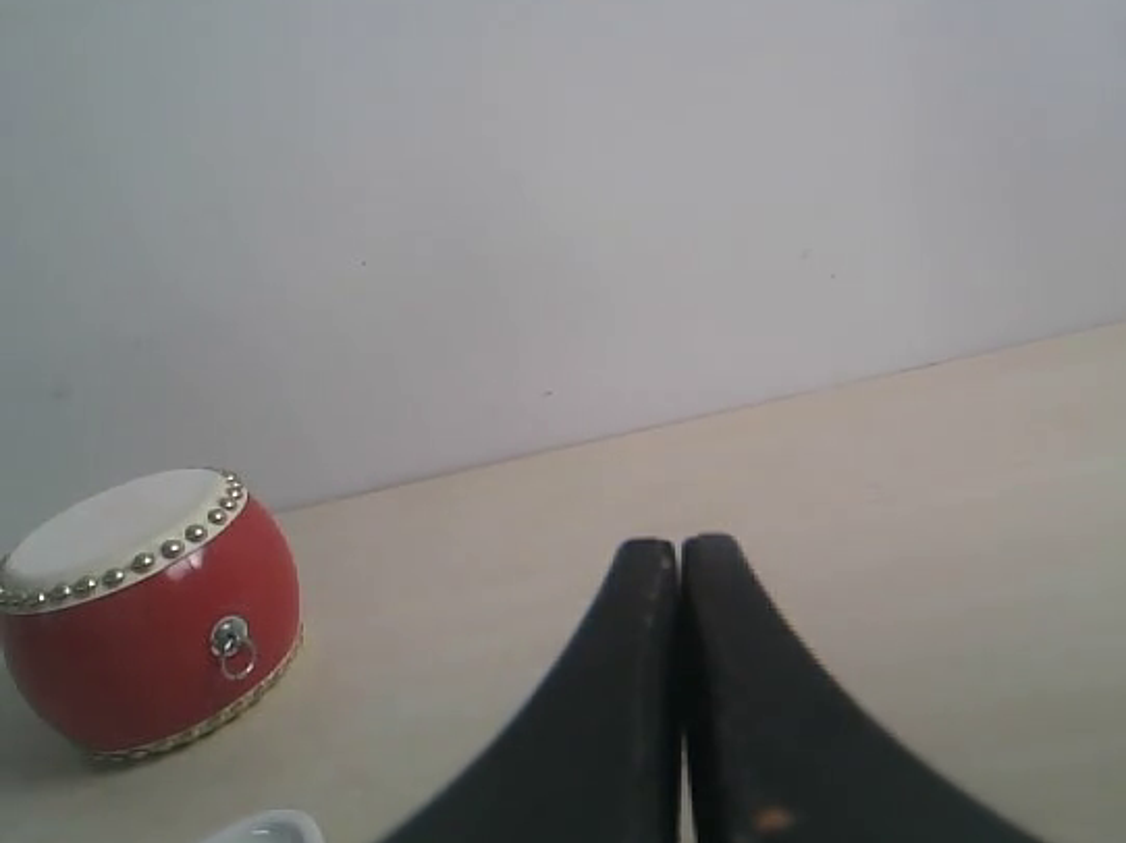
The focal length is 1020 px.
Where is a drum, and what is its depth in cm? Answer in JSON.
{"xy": [146, 607], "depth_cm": 47.5}
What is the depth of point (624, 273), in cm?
67.0
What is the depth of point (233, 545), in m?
0.506
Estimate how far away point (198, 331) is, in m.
0.677
